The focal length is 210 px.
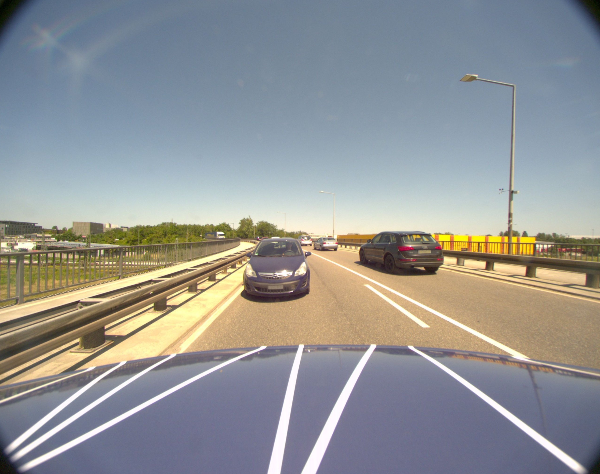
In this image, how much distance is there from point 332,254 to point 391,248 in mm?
9793

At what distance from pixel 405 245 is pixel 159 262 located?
9310 mm

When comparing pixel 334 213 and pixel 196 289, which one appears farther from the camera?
pixel 334 213

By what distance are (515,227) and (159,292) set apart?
13.9 m

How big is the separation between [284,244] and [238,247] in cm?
2192

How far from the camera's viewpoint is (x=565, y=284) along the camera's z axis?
624 cm

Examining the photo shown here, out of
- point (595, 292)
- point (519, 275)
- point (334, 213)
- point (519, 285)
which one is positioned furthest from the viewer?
point (334, 213)

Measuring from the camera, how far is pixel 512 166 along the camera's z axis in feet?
32.4

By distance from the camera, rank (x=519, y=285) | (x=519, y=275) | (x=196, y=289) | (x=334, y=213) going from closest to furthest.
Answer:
(x=196, y=289), (x=519, y=285), (x=519, y=275), (x=334, y=213)

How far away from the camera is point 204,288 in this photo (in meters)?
6.32

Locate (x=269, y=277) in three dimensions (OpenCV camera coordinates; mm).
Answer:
(-677, 915, 4837)

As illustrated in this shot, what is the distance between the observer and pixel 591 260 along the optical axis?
6970 millimetres

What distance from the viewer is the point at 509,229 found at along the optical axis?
9.93 m

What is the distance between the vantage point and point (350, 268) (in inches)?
412

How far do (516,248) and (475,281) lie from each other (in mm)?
4408

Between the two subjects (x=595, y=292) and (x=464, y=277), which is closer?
(x=595, y=292)

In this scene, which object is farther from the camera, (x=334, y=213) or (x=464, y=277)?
(x=334, y=213)

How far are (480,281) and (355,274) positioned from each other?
4114mm

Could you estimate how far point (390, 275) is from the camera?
27.5 feet

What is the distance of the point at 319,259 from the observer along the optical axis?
14.7 meters

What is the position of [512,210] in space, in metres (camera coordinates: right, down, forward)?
(9.95, -1.24, 9.86)

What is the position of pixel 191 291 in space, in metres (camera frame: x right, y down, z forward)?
(-2.34, 1.18, 4.64)

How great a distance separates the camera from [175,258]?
9.60 meters
